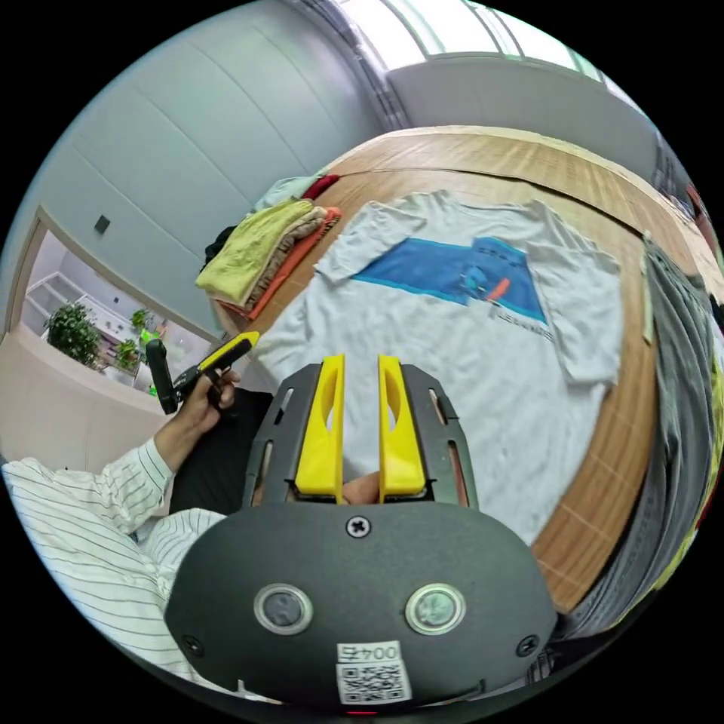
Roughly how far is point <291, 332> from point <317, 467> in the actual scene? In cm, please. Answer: ~36.0 centimeters
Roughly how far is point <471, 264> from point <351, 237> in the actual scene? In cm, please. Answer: ~26.7 centimeters
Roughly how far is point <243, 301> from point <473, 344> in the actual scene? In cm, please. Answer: ~48.1 centimeters
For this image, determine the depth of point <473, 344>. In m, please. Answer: ~0.257 meters
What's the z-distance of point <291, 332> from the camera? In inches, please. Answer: ~15.3 inches
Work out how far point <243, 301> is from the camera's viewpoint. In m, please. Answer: ~0.436 meters
